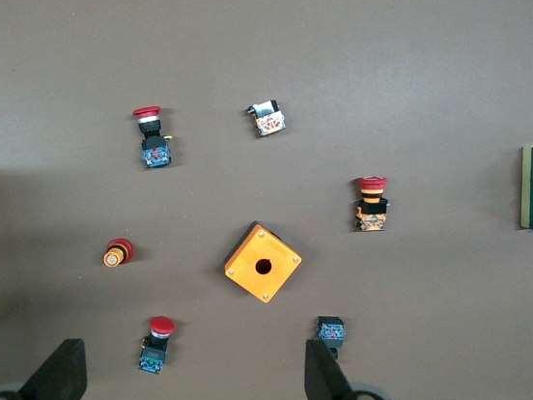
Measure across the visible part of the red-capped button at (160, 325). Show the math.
Real span: about 3.7 cm
Endpoints: (150, 325), (175, 325)
Apparent span = 175 - 150 = 25 px
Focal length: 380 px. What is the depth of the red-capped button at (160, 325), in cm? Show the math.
Distance from the camera = focal length * real span / apparent span = 380 * 3.7 / 25 = 56.2 cm
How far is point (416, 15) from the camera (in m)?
0.498
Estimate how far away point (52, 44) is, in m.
0.488
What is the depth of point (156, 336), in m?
0.537
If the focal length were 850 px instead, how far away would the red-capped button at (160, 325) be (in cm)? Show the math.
Distance from the camera = focal length * real span / apparent span = 850 * 3.7 / 25 = 125.8 cm
